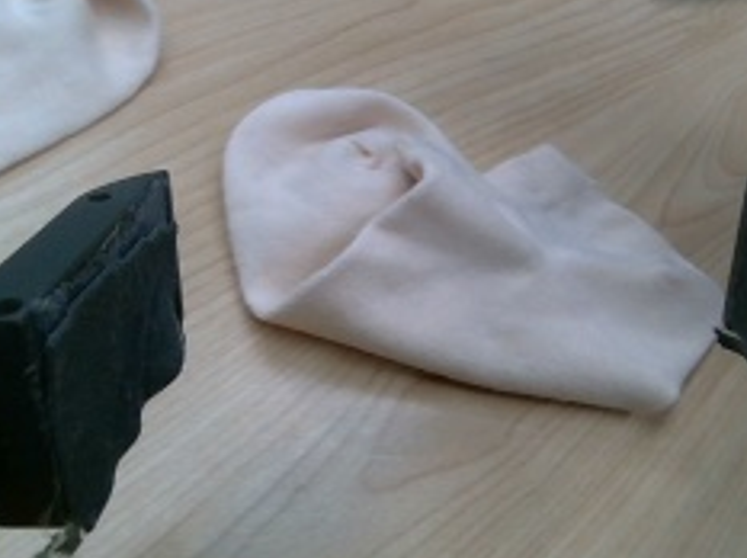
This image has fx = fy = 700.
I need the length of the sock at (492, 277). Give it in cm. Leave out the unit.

13.5

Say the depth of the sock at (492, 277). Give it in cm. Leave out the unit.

17.1

